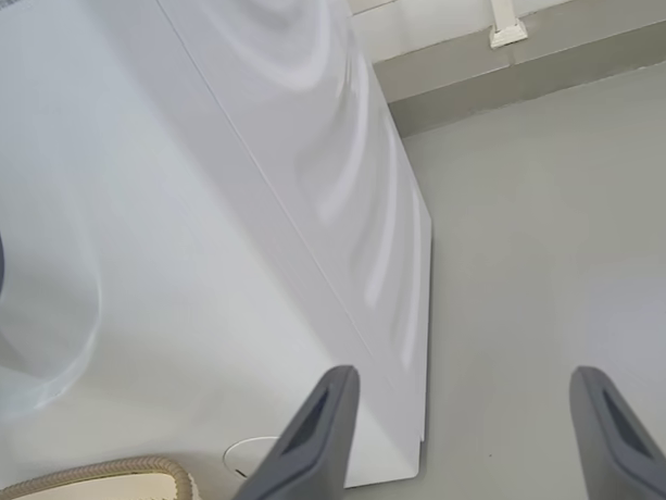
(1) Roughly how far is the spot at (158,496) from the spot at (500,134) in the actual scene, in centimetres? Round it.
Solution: 73 cm
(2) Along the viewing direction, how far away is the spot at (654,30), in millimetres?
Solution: 827 mm
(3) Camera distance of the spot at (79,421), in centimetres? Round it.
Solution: 46 cm
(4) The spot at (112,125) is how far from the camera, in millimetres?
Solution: 277 mm
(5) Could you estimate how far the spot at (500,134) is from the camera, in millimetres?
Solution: 898 mm
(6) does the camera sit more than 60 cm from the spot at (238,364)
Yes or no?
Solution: no
